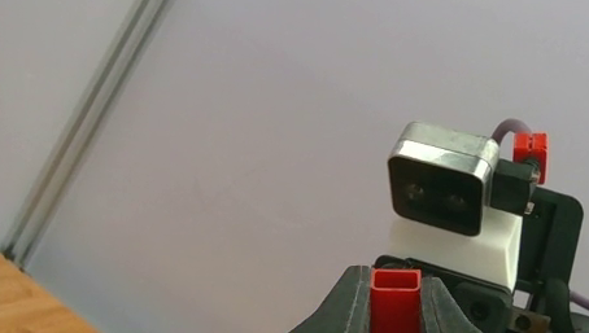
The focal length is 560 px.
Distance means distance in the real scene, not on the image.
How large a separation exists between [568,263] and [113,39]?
0.696 meters

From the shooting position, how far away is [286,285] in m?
0.732

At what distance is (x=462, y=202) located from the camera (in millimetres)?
220

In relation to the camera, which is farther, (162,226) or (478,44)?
(162,226)

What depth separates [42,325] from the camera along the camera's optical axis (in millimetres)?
695

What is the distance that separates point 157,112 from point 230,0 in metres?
0.179

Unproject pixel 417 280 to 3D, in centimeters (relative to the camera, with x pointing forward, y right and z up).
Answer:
(13.0, 2.9, -2.7)

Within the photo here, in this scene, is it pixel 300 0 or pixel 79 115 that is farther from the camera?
pixel 79 115

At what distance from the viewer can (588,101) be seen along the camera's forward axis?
2.022 ft

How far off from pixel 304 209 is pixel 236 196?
95 millimetres

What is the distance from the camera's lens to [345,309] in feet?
0.364

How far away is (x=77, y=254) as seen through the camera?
33.22 inches

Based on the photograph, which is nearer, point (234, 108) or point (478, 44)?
point (478, 44)

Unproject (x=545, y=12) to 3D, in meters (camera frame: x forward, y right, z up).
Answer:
(0.643, 0.298, 0.186)

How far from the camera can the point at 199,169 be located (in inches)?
31.04

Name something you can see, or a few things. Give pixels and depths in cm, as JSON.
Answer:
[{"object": "red cap", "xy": [396, 324], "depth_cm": 12.6}]

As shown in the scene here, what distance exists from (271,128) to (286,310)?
0.237 metres

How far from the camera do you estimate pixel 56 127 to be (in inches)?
32.39
